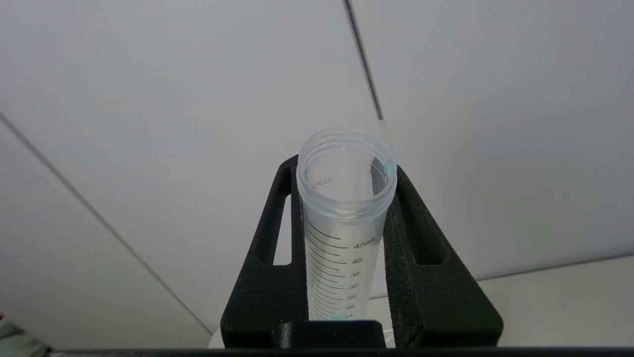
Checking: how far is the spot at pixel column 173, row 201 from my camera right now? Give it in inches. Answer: I'd estimate 16.2 in.
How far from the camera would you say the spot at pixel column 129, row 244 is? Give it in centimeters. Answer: Around 47.6 cm.
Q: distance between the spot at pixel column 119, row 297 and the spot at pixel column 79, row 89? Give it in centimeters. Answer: Roughly 42.3 cm.
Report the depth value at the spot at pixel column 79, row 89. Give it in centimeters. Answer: Its depth is about 32.1 cm.
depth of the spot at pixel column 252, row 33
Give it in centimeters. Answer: Maybe 27.6 cm.
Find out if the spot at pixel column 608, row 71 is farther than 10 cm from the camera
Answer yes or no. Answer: yes
